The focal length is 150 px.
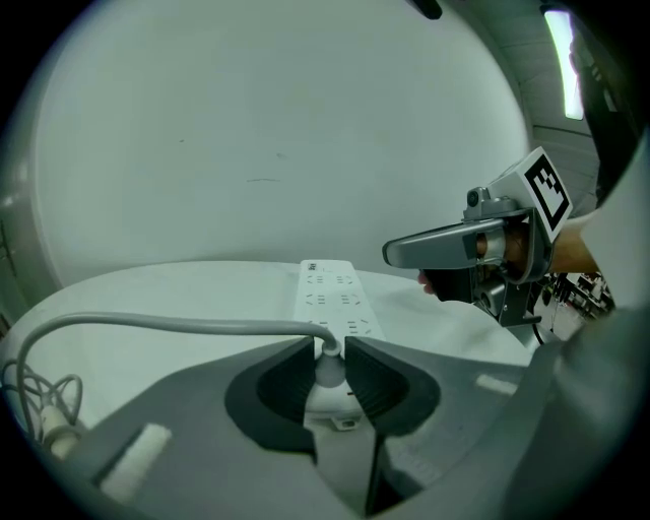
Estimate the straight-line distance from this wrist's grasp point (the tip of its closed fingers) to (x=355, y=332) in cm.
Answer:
4.1

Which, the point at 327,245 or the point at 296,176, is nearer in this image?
the point at 296,176

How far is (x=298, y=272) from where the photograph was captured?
283 mm

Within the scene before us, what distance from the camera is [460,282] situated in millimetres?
124

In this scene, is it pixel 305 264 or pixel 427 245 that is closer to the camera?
pixel 427 245

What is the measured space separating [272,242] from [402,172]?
1.219 ft

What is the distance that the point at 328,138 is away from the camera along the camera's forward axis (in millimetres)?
266

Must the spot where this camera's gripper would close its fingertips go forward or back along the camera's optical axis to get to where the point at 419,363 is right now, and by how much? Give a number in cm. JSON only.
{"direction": "back", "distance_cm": 5.6}

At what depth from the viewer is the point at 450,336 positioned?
166 millimetres

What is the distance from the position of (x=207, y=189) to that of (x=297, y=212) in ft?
0.608

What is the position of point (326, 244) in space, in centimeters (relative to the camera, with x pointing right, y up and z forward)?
(0.2, 3.8, 36.5)

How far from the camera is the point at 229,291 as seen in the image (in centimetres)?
21.1

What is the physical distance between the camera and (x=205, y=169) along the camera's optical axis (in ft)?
0.712

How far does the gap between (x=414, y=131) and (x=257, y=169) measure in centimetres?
40.9

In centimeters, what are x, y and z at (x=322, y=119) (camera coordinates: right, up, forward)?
(-0.6, 28.3, 24.4)

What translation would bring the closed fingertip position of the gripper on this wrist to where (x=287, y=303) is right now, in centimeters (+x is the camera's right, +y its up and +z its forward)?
(-6.1, -0.8, 9.9)

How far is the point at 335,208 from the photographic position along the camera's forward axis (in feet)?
1.103

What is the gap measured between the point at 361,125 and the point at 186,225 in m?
0.426

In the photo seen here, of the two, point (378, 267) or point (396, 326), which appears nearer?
point (396, 326)

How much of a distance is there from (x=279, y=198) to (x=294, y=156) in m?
0.088

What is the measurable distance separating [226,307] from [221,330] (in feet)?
0.514

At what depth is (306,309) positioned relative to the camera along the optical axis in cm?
16.5

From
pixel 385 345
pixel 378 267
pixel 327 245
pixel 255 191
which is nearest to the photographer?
pixel 385 345

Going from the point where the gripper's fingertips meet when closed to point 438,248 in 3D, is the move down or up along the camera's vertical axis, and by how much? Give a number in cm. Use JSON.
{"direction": "up", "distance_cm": 6.2}

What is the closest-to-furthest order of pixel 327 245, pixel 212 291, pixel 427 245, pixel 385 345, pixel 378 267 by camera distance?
1. pixel 385 345
2. pixel 427 245
3. pixel 212 291
4. pixel 327 245
5. pixel 378 267

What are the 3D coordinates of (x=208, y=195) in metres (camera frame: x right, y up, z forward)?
(-0.224, 0.124, 0.240)

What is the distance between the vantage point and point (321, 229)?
1.135ft
